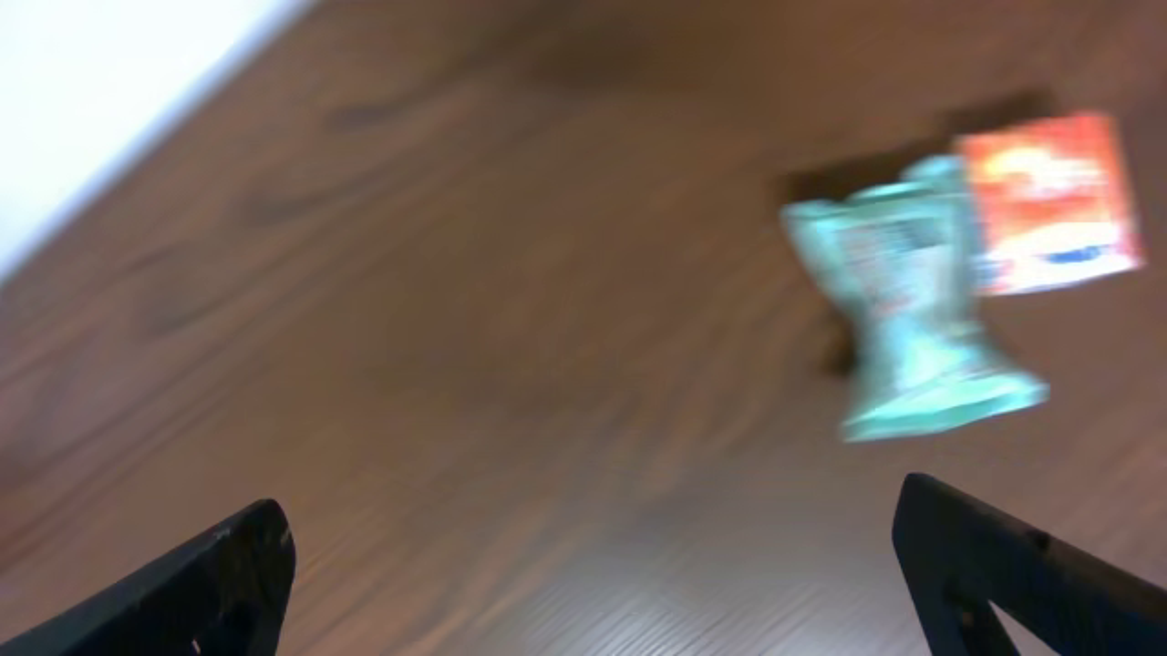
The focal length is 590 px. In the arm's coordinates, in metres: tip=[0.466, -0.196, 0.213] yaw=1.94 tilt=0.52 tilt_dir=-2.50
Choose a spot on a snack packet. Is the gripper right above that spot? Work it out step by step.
Snack packet: at (885, 243)
Spot straight below the gripper: (642, 421)
Error right in the image ≈ 0.113 m
Error up in the image ≈ 0.087 m
Image right, in the arm's axes = (cos(yaw), sin(yaw)) = (cos(1.94), sin(1.94)) = (-0.361, 0.933)
Image up, in the arm's axes = (-sin(yaw), cos(yaw)) = (-0.933, -0.361)
Move = error right × image right + error up × image up = 0.113 × (-0.361, 0.933) + 0.087 × (-0.933, -0.361) = (-0.122, 0.074) m
Goal = tip + move = (0.466, -0.196) + (-0.122, 0.074) = (0.344, -0.122) m
Distance to move = √((-0.122)² + 0.074²) = 0.143 m
Lined up (within 0.02 m)? 0.143 ≥ 0.02, so no
